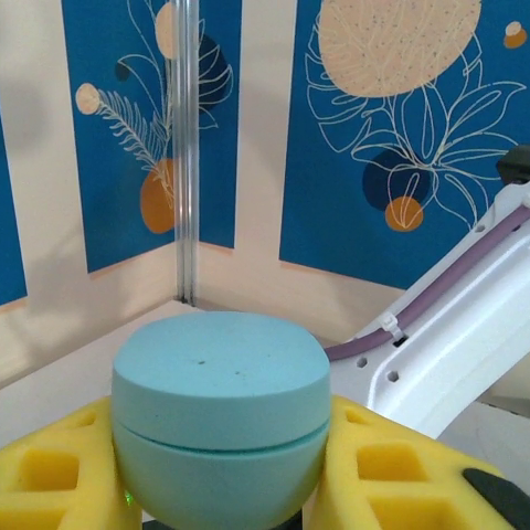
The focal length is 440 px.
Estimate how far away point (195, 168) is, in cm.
95.4
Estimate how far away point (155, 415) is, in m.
0.064
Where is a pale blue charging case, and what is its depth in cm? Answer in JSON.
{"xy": [221, 394], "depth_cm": 6.1}
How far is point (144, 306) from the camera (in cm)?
96.2
